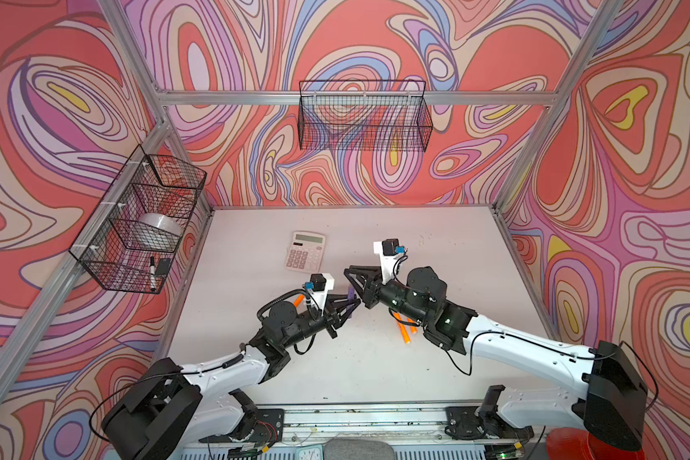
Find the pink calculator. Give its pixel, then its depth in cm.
(304, 253), 106.3 cm
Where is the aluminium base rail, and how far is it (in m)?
(408, 423), 0.760 m
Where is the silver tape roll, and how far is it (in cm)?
(167, 224), 74.6 cm
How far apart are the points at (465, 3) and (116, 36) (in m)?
0.893
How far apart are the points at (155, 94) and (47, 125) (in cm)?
36.1
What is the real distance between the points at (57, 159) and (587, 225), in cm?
125.8
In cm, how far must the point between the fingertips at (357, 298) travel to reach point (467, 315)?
26.3
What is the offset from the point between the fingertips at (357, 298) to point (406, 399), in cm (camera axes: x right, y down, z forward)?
13.1, 27.2, 4.8
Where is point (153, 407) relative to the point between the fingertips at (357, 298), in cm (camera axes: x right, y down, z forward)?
-32.1, 10.4, -29.0
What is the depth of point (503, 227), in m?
1.246
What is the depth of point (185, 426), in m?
0.438
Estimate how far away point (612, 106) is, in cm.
76.3
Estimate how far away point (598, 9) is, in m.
0.777
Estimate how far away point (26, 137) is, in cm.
54.3
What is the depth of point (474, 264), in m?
1.072
